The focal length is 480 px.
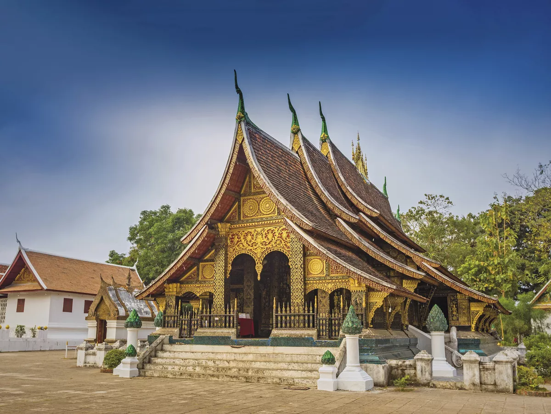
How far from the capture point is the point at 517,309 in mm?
22109

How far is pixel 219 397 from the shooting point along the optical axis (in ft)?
24.3

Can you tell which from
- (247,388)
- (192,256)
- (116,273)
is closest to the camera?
(247,388)

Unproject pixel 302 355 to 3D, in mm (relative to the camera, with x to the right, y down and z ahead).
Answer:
(549, 3043, 9734)

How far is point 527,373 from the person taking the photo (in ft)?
28.7

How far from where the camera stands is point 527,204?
16922mm

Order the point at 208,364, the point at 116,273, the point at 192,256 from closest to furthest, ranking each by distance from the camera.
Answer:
the point at 208,364 < the point at 192,256 < the point at 116,273

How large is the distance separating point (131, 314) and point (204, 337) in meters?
1.85

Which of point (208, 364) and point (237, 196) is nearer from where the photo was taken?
point (208, 364)

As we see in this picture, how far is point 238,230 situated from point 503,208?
1926 cm

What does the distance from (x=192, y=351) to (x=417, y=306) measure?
7543 mm

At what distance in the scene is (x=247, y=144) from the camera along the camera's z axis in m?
11.6

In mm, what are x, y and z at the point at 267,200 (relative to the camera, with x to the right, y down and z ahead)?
(-215, -157, 12047)

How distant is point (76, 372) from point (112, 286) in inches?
172

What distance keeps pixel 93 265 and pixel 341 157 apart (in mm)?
17941

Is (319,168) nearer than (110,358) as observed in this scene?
No

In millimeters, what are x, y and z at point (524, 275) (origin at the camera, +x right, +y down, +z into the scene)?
(14524, 3983, 27844)

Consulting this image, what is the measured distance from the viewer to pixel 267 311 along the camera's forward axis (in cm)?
1438

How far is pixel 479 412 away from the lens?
6312 millimetres

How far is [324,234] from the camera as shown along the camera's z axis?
436 inches

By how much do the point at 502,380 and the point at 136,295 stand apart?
889 cm

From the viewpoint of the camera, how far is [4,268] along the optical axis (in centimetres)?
3012

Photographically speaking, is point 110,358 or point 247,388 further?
point 110,358
